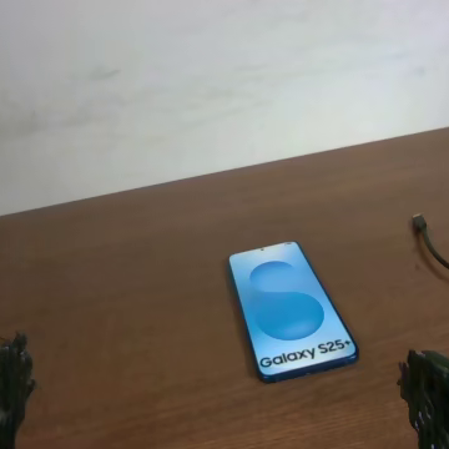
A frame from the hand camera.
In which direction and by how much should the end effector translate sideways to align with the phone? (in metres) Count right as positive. +0.059
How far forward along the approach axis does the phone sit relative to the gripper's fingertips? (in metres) 0.174
